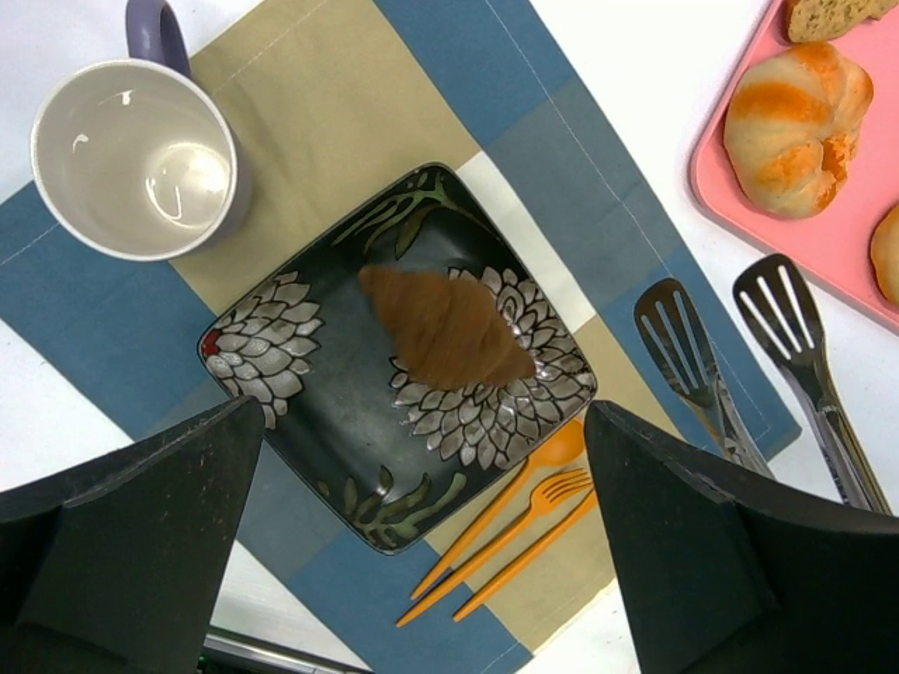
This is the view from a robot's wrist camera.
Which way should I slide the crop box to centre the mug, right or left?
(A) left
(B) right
A
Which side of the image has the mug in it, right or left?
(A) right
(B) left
B
